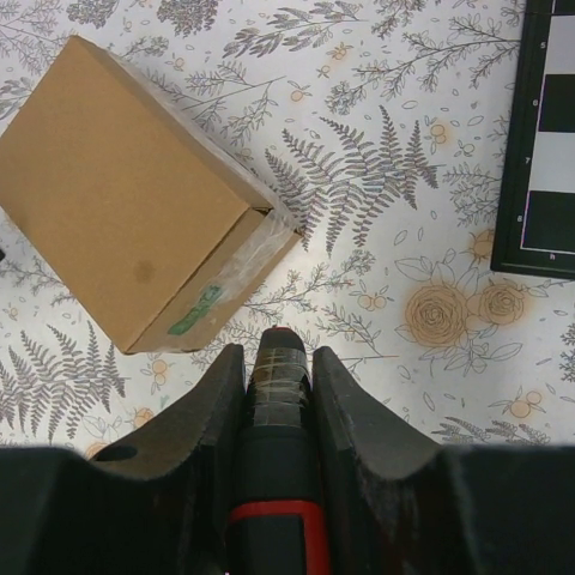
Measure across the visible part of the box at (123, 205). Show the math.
Actual span ~ 19.6 cm
Edges: (19, 112), (238, 308)
Apparent span = sqrt((238 - 19)**2 + (308 - 112)**2) = 294 px
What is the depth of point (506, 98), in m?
0.335
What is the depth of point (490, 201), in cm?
33.6
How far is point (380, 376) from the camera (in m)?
0.353
